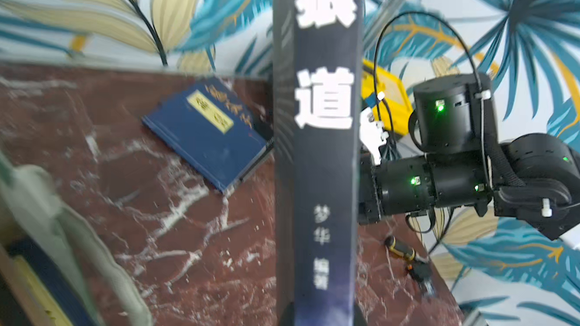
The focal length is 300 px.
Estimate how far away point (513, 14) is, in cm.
64.1
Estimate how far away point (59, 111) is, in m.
0.459
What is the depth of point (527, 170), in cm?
25.7
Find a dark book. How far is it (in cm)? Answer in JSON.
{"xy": [209, 127], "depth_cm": 56.1}
